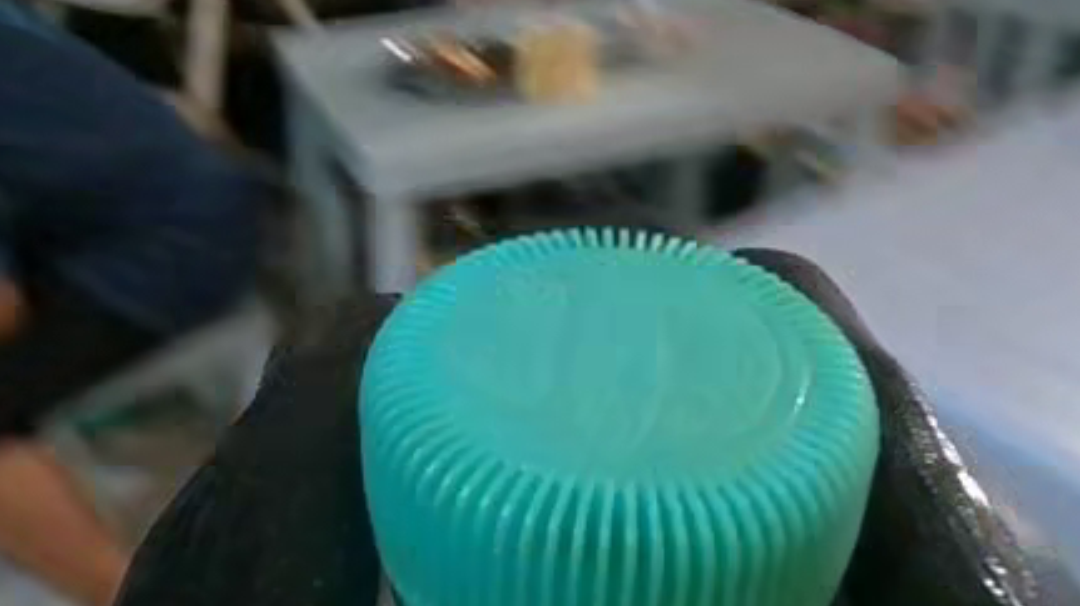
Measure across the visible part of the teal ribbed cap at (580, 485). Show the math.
Physical span ≈ 3.0 cm
Endpoints: (367, 485), (868, 485)
Span in pixels = 868 - 367 = 501 px
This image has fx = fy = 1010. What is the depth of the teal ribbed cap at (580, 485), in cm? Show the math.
Distance = focal length * physical span / span in pixels = 1010 * 3.0 / 501 = 6.0 cm
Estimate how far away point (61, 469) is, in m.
0.917
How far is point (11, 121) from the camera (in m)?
0.869
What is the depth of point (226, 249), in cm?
100.4
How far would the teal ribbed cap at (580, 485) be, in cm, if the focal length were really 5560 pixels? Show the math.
Distance = focal length * physical span / span in pixels = 5560 * 3.0 / 501 = 33.3 cm
